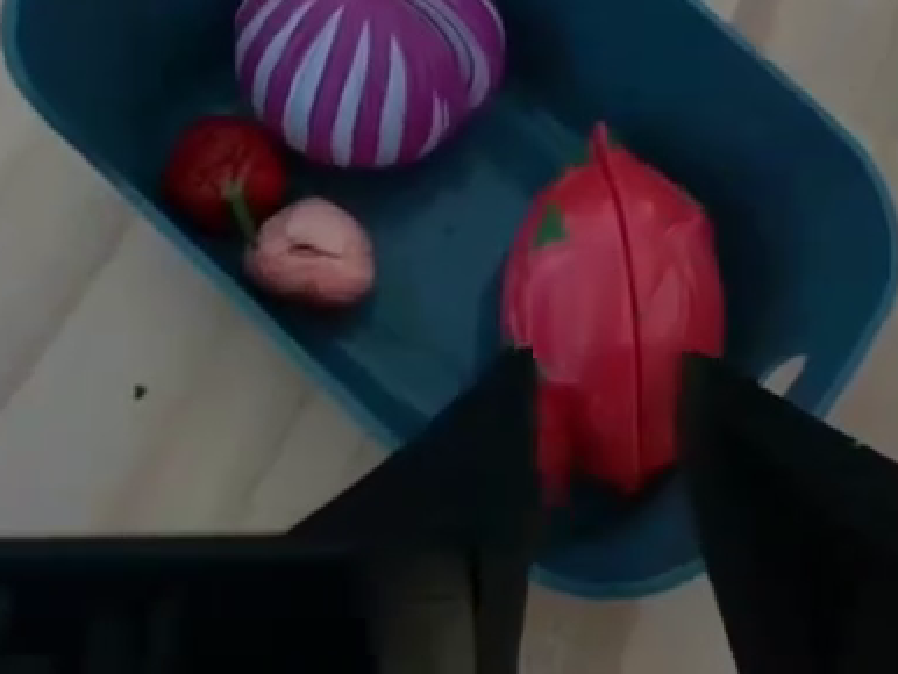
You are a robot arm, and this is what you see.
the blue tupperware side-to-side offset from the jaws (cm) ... 1.1 right
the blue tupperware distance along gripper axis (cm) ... 8.2
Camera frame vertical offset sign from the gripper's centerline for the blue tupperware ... up
